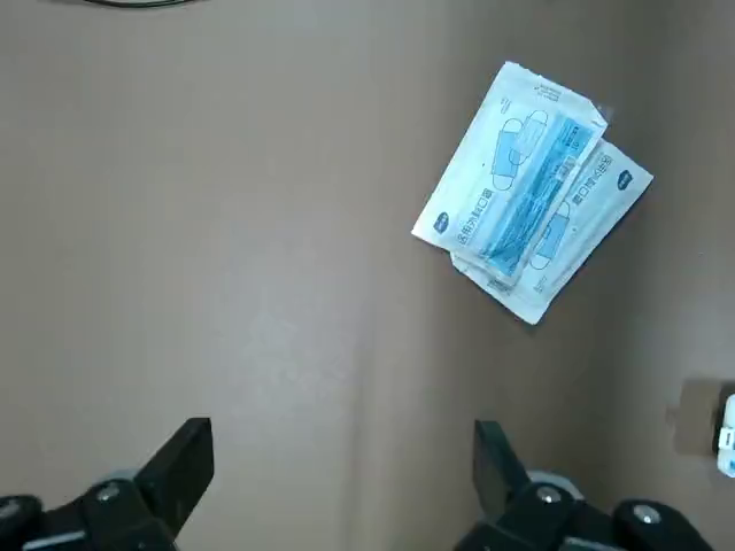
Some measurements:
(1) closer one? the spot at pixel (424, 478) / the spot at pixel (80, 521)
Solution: the spot at pixel (80, 521)
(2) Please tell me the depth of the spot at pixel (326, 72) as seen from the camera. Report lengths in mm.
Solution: roughly 567 mm
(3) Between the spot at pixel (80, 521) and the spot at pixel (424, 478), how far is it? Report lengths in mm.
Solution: roughly 599 mm
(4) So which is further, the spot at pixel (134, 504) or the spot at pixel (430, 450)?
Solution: the spot at pixel (430, 450)
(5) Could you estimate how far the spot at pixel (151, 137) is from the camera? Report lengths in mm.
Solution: roughly 580 mm
